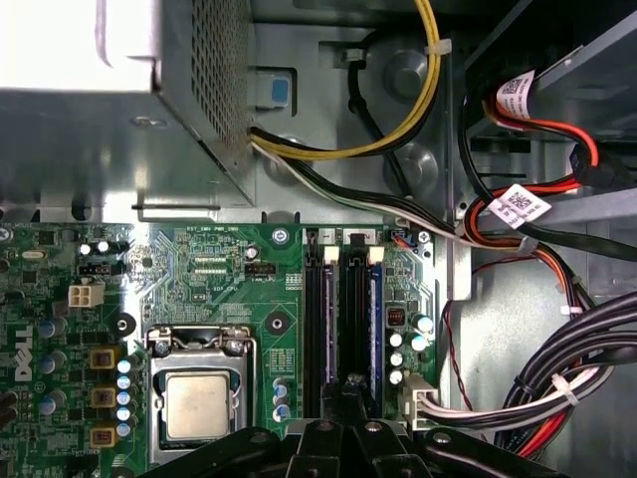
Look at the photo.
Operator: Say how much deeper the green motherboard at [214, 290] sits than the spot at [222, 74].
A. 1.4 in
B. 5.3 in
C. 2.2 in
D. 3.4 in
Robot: D. 3.4 in
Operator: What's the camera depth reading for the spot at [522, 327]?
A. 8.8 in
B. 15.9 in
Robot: A. 8.8 in
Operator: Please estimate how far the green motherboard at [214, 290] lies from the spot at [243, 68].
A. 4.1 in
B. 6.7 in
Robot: A. 4.1 in
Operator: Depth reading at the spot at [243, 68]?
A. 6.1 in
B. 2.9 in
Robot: A. 6.1 in
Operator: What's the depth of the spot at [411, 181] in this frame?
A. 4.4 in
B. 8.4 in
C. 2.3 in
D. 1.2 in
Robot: B. 8.4 in
